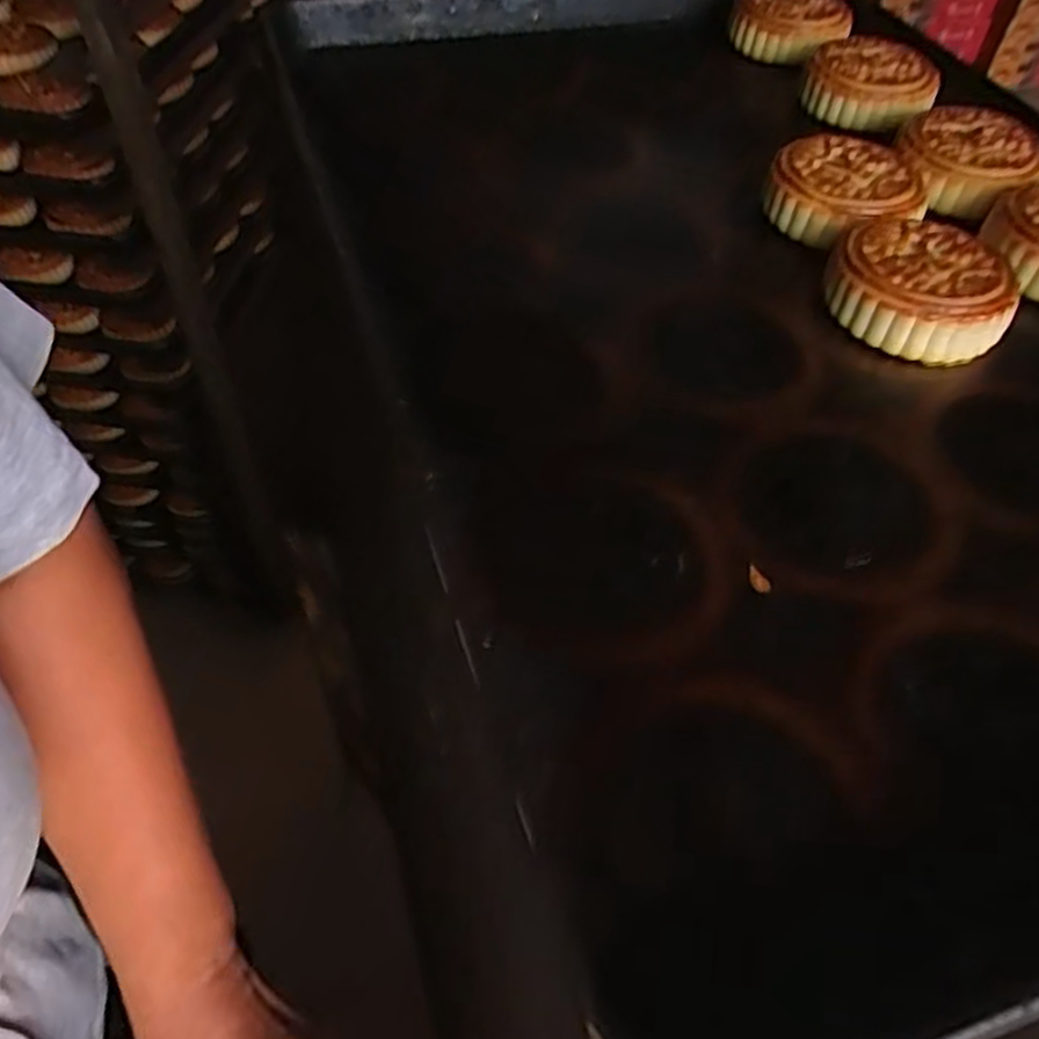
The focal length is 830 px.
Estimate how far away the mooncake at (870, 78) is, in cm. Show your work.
Opposite edges: (802, 85), (940, 85)
Actual span ~ 8.3 cm
Span in pixels = 940 - 802 = 138 px
Depth = focal length * actual span / span in pixels = 830 * 8.3 / 138 = 49.9 cm
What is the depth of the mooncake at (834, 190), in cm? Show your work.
Opposite edges: (763, 192), (926, 193)
Actual span ~ 8.2 cm
Span in pixels = sqrt((926 - 763)**2 + (193 - 192)**2) = 163 px
Depth = focal length * actual span / span in pixels = 830 * 8.2 / 163 = 41.8 cm
